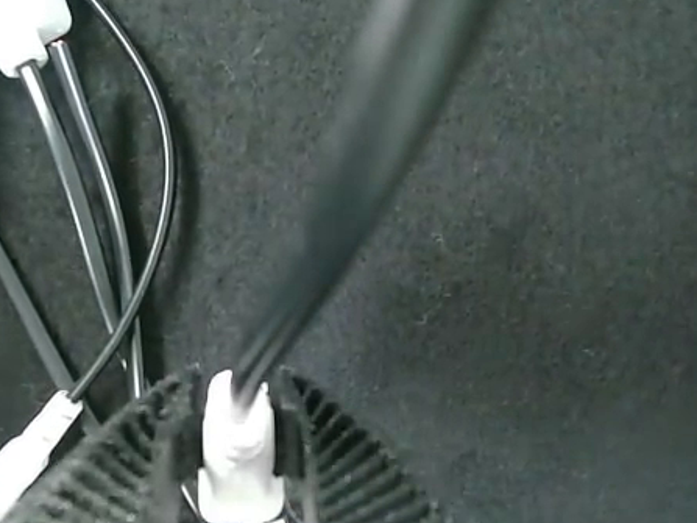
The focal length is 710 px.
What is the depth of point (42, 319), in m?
0.184
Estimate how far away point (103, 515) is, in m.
0.093
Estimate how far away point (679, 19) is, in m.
0.168
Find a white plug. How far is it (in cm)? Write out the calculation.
Position in the image: (240, 492)
Edges: (203, 446), (275, 451)
Span in the image = sqrt((275 - 203)^2 + (451 - 446)^2) = 72 px
Real span ≈ 1.2 cm
Distance from the camera = focal length * real span / span in the image = 710 * 1.2 / 72 = 11.8 cm
